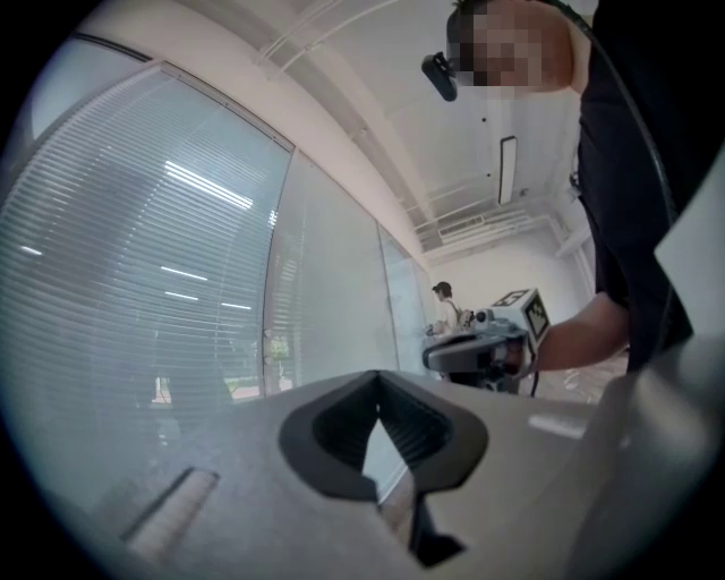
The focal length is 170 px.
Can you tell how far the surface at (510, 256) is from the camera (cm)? ~256.9 cm
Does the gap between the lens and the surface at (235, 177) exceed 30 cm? yes
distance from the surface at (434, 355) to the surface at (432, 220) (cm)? ~328.2 cm
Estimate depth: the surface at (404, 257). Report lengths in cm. ~211.0 cm
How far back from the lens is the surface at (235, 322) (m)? ~0.466 m
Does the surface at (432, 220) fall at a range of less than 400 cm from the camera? yes
